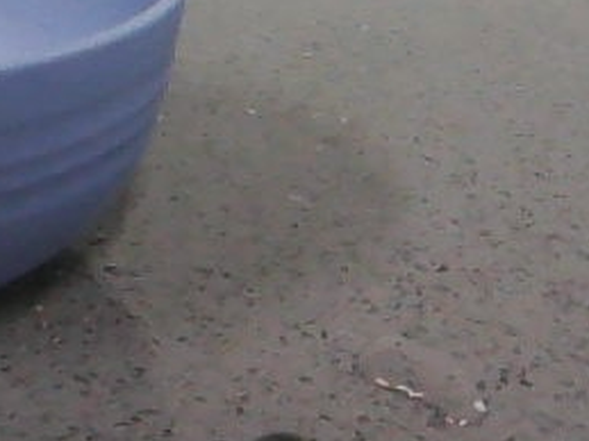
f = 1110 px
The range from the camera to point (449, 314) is 268 millimetres.
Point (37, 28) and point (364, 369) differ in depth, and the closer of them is point (364, 369).
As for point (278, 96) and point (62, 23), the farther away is point (278, 96).
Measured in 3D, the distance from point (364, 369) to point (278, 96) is 157 millimetres.
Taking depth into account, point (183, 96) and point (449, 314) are 147 millimetres apart.
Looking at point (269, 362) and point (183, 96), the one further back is point (183, 96).
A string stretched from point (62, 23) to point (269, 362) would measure 125 millimetres.
